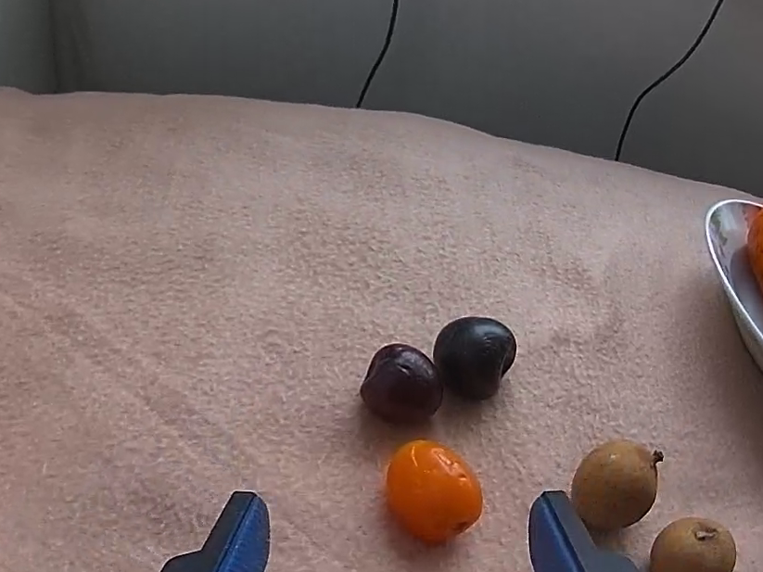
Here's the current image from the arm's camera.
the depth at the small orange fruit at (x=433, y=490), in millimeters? I'd say 143 mm.
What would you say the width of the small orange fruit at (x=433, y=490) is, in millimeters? I'd say 25 mm.
